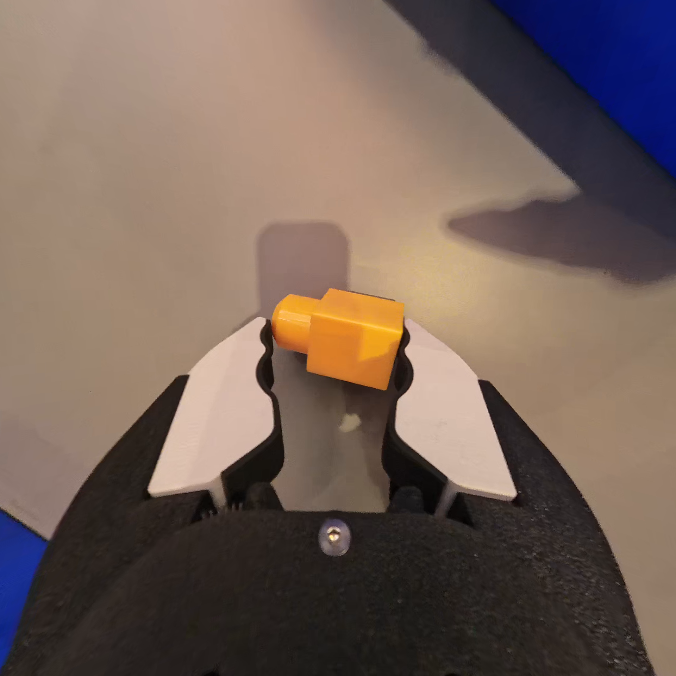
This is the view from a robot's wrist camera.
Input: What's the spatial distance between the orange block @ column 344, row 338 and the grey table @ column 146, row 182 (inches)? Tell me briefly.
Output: I get 6 inches.
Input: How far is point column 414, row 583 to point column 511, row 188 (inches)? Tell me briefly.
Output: Just about 6 inches.
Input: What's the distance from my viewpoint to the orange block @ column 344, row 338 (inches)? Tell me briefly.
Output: About 5 inches from the camera.
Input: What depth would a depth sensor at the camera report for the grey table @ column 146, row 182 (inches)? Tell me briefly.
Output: About 6 inches.
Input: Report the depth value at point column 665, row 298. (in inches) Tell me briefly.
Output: Somewhere near 5 inches.
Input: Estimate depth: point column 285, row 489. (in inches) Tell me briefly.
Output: 7 inches or so.
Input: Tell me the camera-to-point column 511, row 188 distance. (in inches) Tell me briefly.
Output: 5 inches.
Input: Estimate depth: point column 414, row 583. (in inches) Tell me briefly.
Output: Estimated at 2 inches.
